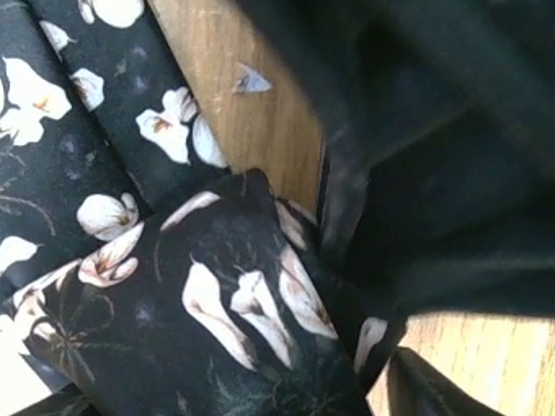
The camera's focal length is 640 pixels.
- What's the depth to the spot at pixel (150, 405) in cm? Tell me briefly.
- Close to 10.7 cm.
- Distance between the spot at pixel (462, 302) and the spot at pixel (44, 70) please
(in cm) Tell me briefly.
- Somewhere around 9.5 cm.
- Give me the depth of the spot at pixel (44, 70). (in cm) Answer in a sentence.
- It's about 13.2 cm away.
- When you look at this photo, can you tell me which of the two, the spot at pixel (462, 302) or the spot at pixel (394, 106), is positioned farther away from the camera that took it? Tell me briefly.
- Farther: the spot at pixel (462, 302)
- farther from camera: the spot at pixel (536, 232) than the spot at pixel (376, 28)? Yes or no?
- Yes.
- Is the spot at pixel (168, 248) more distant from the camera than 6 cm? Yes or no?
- Yes.
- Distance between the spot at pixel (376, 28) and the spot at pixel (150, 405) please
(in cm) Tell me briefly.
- Close to 7.4 cm.
